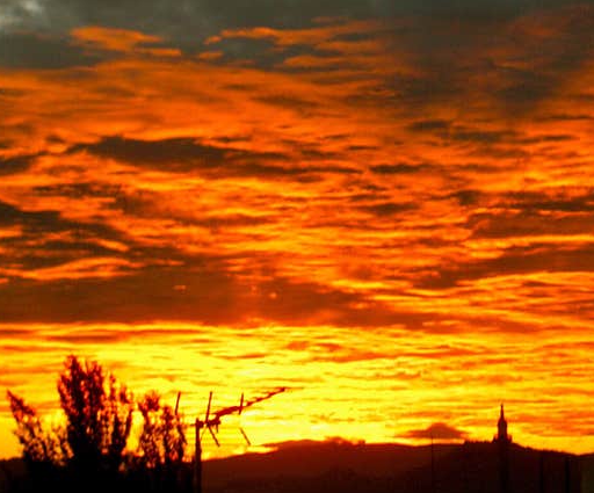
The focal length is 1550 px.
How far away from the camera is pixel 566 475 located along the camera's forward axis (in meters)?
65.0

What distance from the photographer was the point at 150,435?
7187 cm

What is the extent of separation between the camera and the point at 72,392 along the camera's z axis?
2871 inches

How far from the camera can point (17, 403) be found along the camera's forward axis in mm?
72943

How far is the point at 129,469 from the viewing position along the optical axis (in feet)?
236

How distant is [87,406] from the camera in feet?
238

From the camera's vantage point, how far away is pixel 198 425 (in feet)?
236
